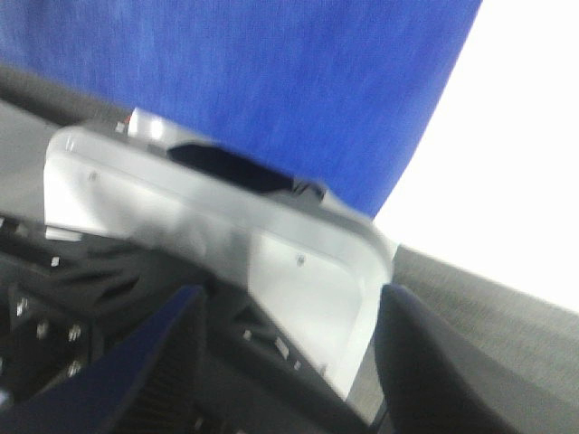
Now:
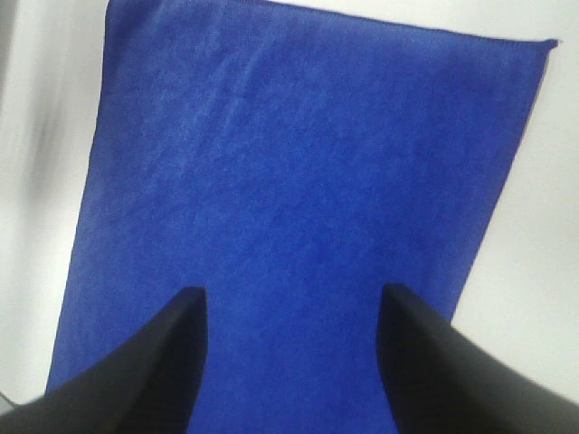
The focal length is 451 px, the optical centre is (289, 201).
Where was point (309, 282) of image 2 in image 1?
out of view
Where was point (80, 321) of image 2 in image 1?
out of view
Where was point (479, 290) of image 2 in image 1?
out of view
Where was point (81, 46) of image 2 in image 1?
out of view
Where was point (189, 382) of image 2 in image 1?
on the gripper
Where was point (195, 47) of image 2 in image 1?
out of view
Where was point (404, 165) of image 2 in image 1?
out of view
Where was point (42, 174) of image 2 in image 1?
out of view
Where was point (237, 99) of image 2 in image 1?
out of view
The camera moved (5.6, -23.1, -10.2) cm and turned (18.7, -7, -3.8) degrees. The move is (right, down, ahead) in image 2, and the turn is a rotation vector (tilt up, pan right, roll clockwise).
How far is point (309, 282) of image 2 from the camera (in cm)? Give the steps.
Match in image 1: out of view, so can't triangulate
Estimated depth ≈ 32.8 cm
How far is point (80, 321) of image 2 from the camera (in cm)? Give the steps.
Match in image 1: out of view, so can't triangulate
Estimated depth ≈ 44.1 cm
